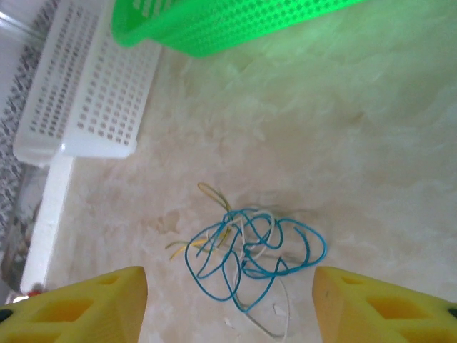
To move toward the green basket at (198, 28), should the gripper go up or down in the image?
Answer: Up
In terms of the image's left and right, which way does the green basket at (198, 28) go to reach the white basket at (86, 101)?
Answer: Left
Direction in the image for moving the white basket at (86, 101) to the green basket at (198, 28)? Answer up or down.
Answer: Up
